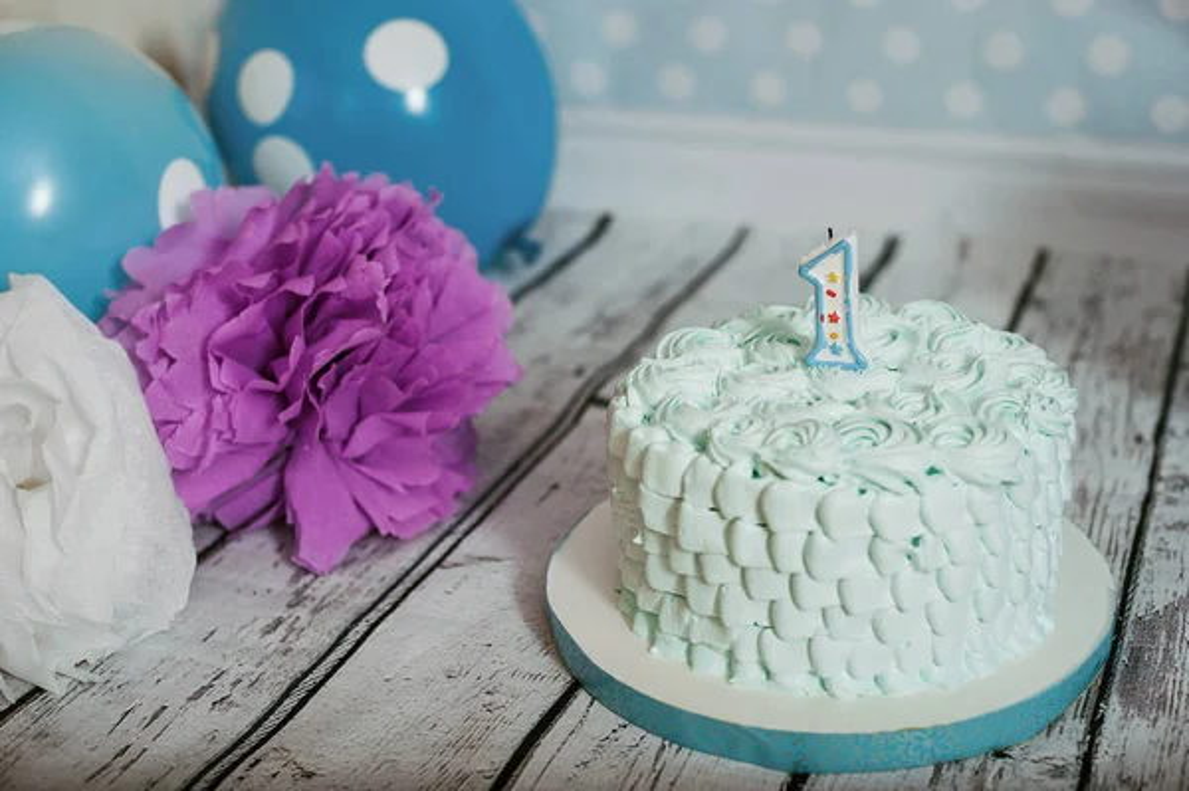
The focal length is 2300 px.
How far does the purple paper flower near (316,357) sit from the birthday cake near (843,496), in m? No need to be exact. About 0.30 meters.
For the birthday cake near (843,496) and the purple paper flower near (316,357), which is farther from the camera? The purple paper flower.
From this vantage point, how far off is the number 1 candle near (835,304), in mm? About 1060 millimeters.
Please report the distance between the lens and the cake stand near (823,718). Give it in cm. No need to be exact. About 100 centimeters.
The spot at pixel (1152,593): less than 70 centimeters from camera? No.
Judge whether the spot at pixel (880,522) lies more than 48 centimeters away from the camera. Yes.
